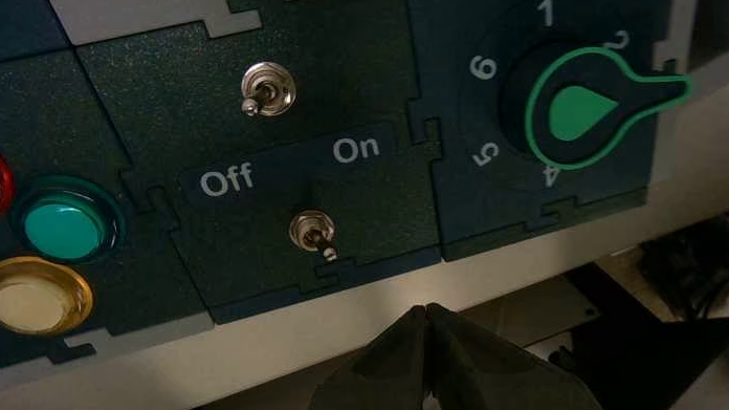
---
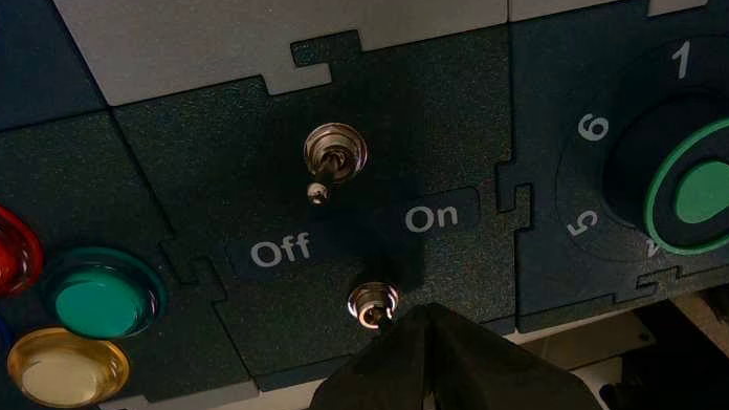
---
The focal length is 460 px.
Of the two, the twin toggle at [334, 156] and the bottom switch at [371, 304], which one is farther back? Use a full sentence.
Seen from the camera, of the twin toggle at [334, 156] and the bottom switch at [371, 304] the further one is the bottom switch.
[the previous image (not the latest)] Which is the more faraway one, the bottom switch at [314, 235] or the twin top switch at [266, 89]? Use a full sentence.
As for the bottom switch at [314, 235] and the twin top switch at [266, 89], the farther away is the bottom switch.
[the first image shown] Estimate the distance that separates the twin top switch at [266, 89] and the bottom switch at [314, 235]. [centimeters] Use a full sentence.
The direct distance between the twin top switch at [266, 89] and the bottom switch at [314, 235] works out to 5.4 centimetres.
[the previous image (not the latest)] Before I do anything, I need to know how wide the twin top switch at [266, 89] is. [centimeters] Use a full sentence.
The twin top switch at [266, 89] has a width of 1.8 centimetres.
